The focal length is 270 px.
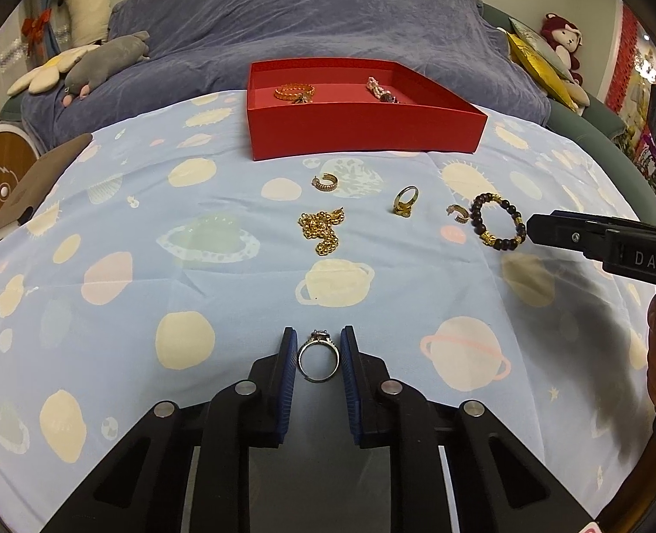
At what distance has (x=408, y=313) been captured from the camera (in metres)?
0.14

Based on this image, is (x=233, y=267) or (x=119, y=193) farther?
(x=119, y=193)

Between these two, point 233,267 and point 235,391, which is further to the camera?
point 233,267

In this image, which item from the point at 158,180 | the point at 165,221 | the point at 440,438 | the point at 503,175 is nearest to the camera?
the point at 440,438

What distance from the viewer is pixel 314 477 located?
0.09 meters

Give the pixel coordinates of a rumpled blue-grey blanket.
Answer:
(320,25)

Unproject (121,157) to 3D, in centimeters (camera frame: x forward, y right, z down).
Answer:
(23.0, -24.3, -13.0)

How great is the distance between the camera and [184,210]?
0.578ft

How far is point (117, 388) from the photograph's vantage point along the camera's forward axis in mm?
98

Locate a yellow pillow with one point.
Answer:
(534,60)

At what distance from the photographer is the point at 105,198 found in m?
0.18

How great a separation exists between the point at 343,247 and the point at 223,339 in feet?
0.29

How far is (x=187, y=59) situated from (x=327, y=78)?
65.0 cm

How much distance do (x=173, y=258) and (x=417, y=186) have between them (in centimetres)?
19.0

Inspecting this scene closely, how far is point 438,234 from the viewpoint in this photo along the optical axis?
176 mm

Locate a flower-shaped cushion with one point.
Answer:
(45, 73)

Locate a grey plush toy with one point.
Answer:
[111, 60]

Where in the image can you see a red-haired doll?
(562, 38)

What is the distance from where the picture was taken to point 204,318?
0.13 metres

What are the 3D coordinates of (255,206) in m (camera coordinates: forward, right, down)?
(0.181, -0.050, -0.042)

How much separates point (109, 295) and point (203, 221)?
0.08 meters

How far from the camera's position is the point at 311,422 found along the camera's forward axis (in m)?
0.10
